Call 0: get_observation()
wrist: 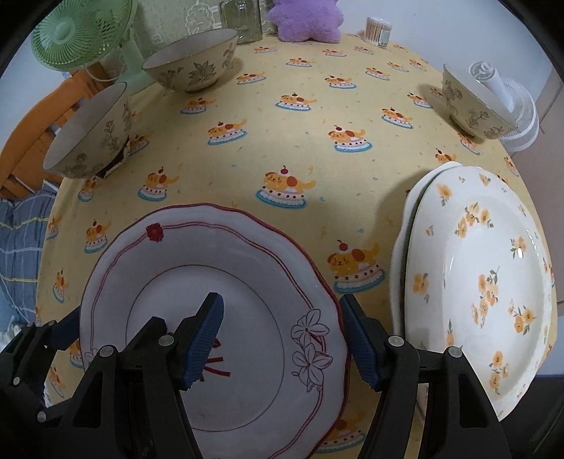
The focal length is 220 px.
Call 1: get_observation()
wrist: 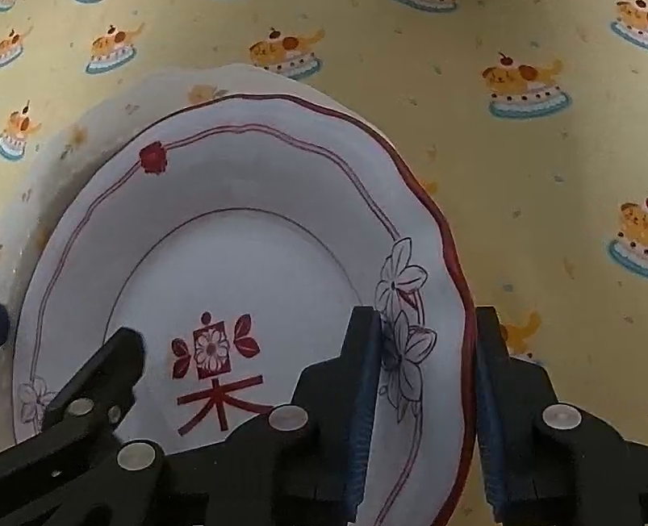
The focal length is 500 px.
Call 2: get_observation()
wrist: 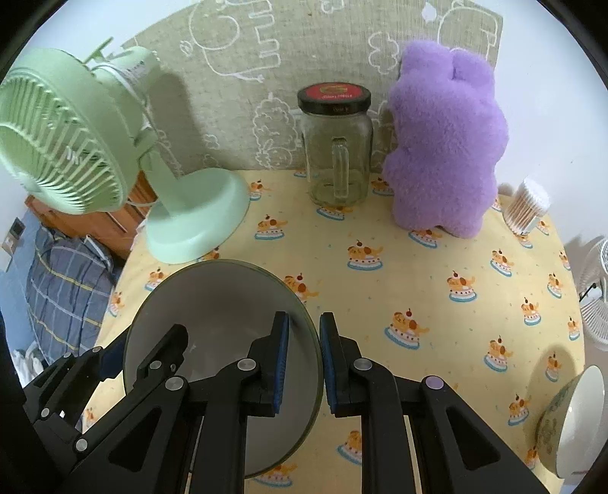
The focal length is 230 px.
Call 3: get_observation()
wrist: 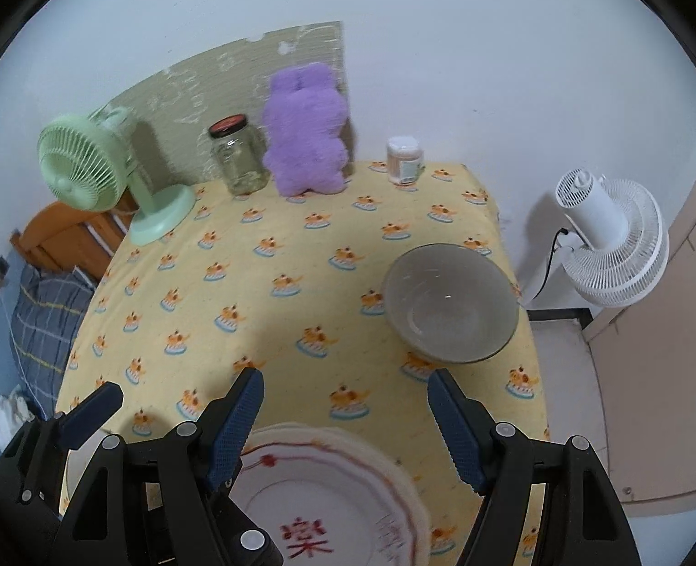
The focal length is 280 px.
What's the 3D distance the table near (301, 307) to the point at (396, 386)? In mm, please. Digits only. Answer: 142
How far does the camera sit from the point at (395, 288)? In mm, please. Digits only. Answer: 261
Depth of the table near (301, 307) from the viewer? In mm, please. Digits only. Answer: 328
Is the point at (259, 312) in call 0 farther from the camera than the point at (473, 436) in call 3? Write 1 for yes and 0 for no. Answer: 1
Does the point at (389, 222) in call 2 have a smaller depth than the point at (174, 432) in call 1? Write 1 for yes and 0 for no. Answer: 0
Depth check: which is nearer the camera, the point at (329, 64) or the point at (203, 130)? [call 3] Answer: point at (329, 64)
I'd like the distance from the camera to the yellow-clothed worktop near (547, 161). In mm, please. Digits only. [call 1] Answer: 188
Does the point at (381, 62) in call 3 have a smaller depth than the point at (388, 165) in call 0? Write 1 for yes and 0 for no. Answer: 0
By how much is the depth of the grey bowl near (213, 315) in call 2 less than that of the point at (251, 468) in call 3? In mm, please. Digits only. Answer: 32
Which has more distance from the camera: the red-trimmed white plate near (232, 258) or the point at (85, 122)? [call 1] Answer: point at (85, 122)
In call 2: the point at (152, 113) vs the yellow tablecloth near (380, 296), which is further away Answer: point at (152, 113)
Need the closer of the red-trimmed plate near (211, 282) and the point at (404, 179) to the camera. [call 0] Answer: red-trimmed plate near (211, 282)
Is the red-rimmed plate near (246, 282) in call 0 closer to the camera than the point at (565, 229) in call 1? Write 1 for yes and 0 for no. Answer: 1
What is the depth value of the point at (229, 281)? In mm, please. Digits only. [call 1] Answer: 144
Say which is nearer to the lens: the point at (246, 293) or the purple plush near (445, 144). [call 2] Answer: point at (246, 293)
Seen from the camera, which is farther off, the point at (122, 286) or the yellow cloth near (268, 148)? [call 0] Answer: yellow cloth near (268, 148)
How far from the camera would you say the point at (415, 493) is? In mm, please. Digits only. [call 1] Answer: 104
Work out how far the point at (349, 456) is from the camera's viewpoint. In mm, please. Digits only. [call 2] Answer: 147
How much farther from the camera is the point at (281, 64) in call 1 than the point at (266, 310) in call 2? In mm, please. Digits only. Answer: 89
